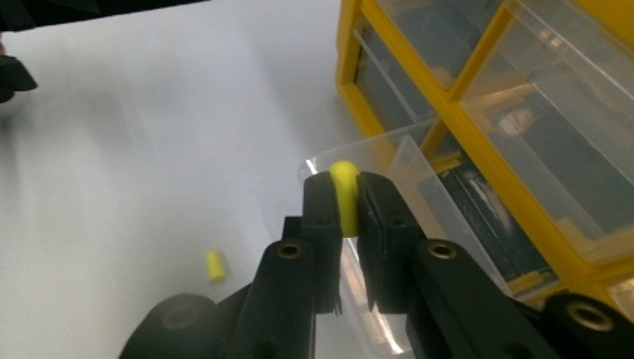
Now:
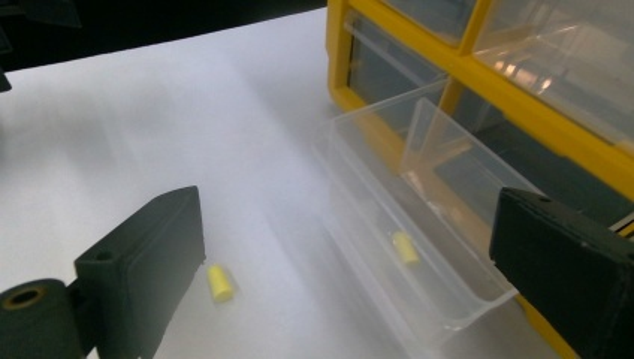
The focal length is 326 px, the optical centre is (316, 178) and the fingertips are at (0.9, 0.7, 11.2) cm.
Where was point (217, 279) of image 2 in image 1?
[212, 262]
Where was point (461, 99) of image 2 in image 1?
[446, 136]
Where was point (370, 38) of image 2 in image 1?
[375, 53]
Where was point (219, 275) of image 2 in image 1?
[214, 259]
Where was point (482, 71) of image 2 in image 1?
[464, 121]
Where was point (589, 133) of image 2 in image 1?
[539, 202]
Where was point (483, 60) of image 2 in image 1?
[469, 110]
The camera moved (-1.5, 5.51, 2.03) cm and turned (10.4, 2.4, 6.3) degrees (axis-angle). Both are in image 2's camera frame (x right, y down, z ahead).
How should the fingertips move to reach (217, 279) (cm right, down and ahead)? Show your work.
Match in image 1: (212, 262)
Lens distortion: small
Without the rotation = (212, 262) rotated by (-10.4, -2.4, -6.3) degrees = (203, 344)
Parallax in y = 344 − 279 = 65 px
Pixels from centre = 344 − 178 = 166 px
Depth = (focal length × move down − pixels from centre × move ahead) ÷ parallax = (326 × 5.51 − 166 × 2.03) ÷ 65 = (1796.26 − 336.98) ÷ 65 = 1459.28 ÷ 65 = 22.5 cm
Right of the camera = (x − centre x) × depth ÷ focal length = (217 − 316) × 22.5 ÷ 326 = -6.8 cm
Down from the camera = (y − centre y) × depth ÷ focal length = (279 − 178) × 22.5 ÷ 326 = 7.0 cm
Offset = (right, down, depth) − fingertips = (-6.8, 7.0, 22.5) − (0.9, 0.7, 11.2) = (-7.7, 6.3, 11.3) cm
Would closing now pinch that exact spot? no
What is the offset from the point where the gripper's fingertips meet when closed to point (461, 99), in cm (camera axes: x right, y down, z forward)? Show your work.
Match in image 1: (446, 136)
Lens distortion: small
Without the rotation = (446, 136) rotated by (-10.4, -2.4, -6.3) degrees = (427, 183)
Parallax in y = 183 − 99 = 84 px
Pixels from centre = 183 − 178 = 5 px
Depth = (focal length × move down − pixels from centre × move ahead) ÷ parallax = (326 × 5.51 − 5 × 2.03) ÷ 84 = (1796.26 − 10.15) ÷ 84 = 1786.11 ÷ 84 = 21.3 cm
Right of the camera = (x − centre x) × depth ÷ focal length = (461 − 316) × 21.3 ÷ 326 = 9.5 cm
Down from the camera = (y − centre y) × depth ÷ focal length = (99 − 178) × 21.3 ÷ 326 = -5.2 cm
Offset = (right, down, depth) − fingertips = (9.5, -5.2, 21.3) − (0.9, 0.7, 11.2) = (8.6, -5.9, 10.1) cm
Would closing now pinch that exact spot? no
